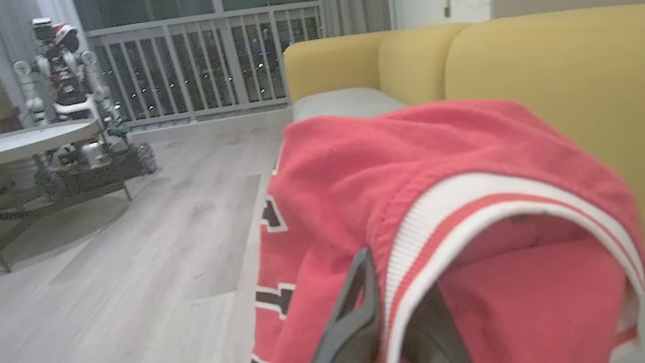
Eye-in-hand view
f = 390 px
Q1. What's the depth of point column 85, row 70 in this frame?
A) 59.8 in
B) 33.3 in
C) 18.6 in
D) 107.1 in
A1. D) 107.1 in

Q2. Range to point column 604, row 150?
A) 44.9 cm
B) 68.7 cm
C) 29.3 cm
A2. B) 68.7 cm

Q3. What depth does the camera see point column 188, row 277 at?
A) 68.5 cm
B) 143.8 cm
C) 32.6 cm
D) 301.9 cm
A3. B) 143.8 cm

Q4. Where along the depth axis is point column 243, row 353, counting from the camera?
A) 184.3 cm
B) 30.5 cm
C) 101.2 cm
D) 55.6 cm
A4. C) 101.2 cm

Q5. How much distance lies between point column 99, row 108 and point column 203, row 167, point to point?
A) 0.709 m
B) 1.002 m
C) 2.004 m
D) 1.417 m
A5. A) 0.709 m

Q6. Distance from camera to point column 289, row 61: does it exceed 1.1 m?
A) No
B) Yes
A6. B) Yes

